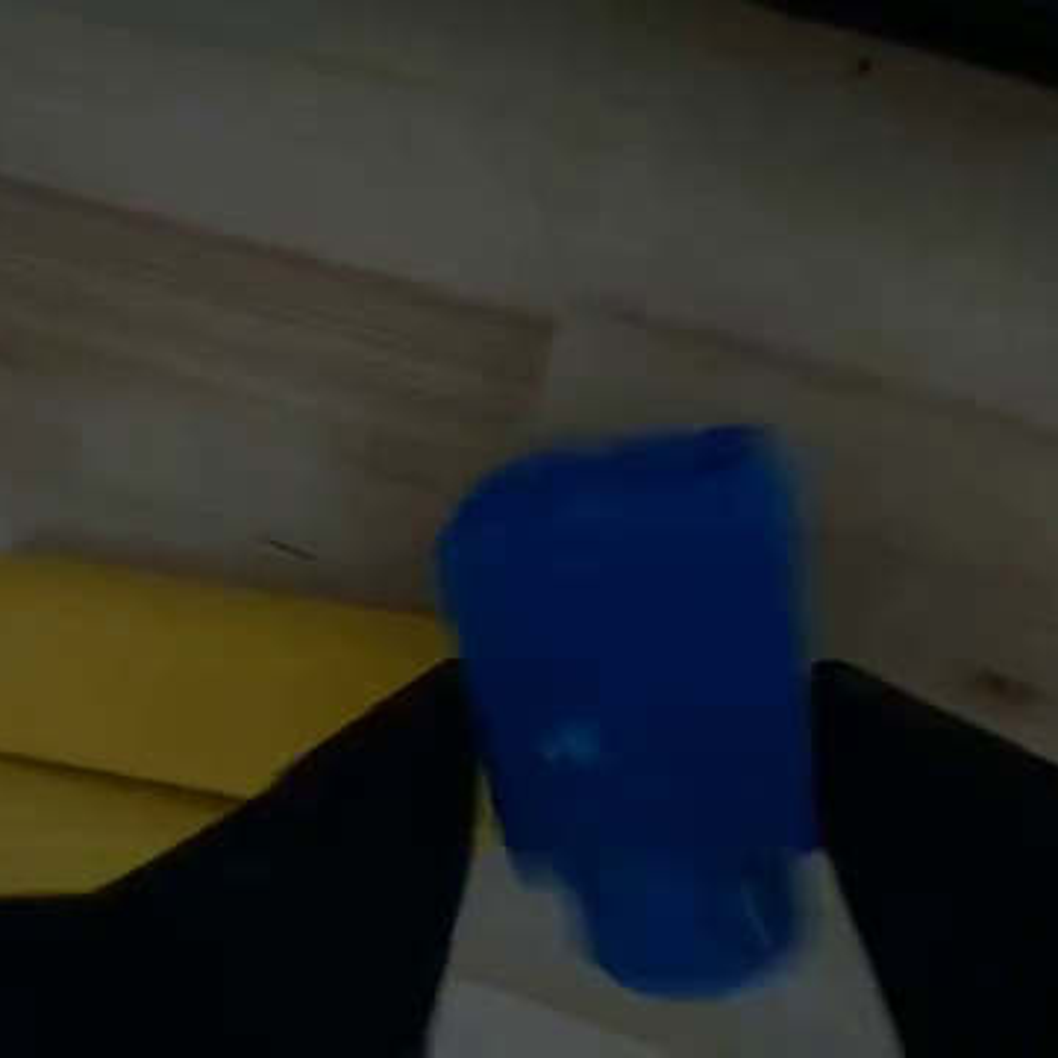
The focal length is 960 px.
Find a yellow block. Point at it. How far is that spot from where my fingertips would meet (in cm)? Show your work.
Where the fingertips would meet: at (653, 696), depth ≈ 10.9 cm
Yellow block: at (136, 674), depth ≈ 11.5 cm
Ahead = object depth - fingertip depth = 11.5 - 10.9 = 0.6 cm
Right of the fingertips ≈ -6.2 cm
Down from the fingertips ≈ -0.1 cm
Straight-line distance = √(ahead² + right² + down²) = √(0.6² + (-6.2)² + (-0.1)²) = 6.2 cm
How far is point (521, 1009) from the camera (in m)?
0.137
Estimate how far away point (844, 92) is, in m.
0.102
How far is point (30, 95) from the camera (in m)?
0.116
